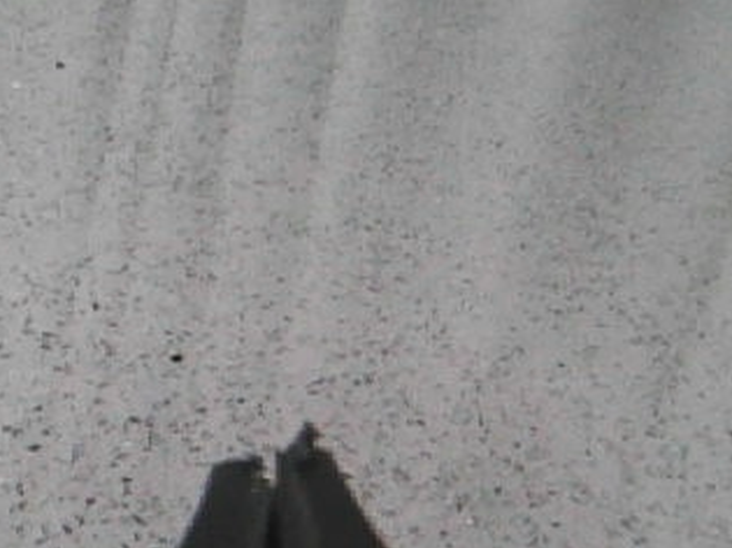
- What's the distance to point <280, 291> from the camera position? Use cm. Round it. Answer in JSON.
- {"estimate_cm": 29}
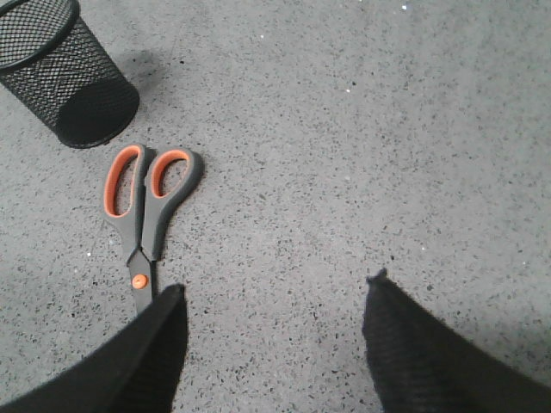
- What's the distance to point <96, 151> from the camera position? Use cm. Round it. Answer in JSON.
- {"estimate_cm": 37}
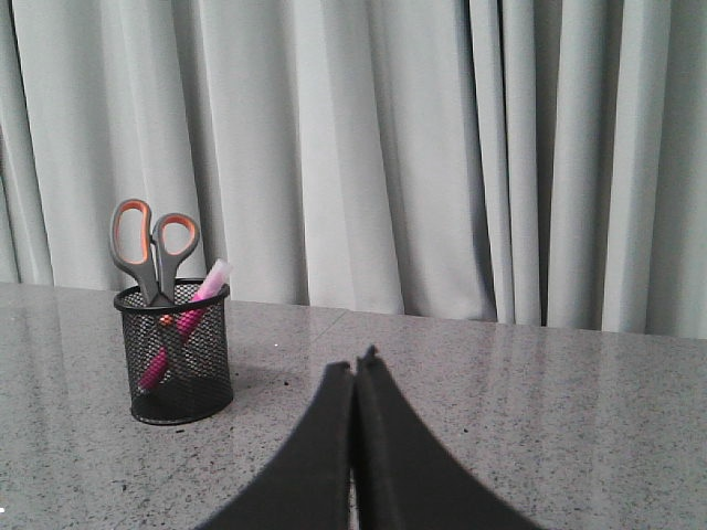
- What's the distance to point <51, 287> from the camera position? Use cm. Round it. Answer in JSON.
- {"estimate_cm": 84}
